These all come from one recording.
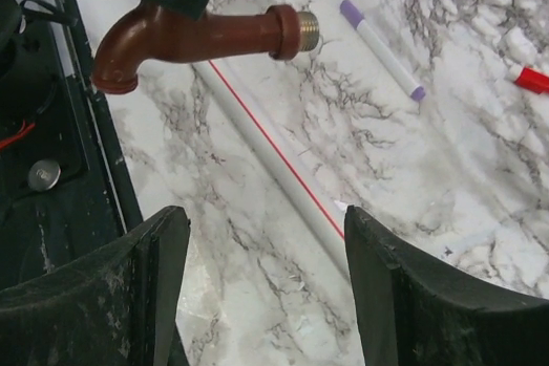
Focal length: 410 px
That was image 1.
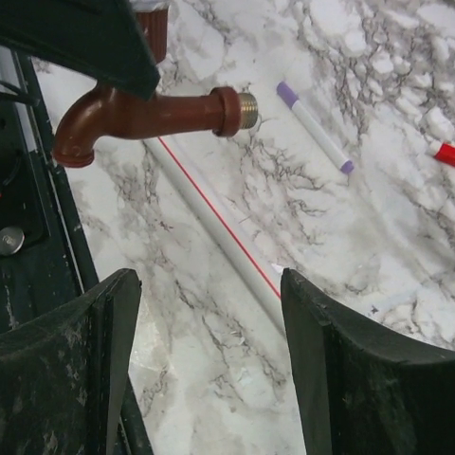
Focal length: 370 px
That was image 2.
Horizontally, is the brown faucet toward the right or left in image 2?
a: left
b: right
a
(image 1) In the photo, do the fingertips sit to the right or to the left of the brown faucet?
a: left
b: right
b
